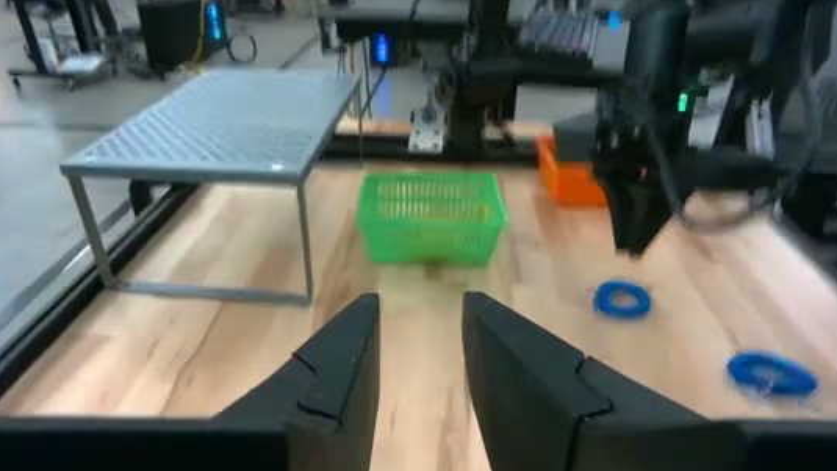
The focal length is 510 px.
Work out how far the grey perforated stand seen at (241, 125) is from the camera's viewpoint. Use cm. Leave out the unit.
50.7
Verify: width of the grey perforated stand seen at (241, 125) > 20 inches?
no
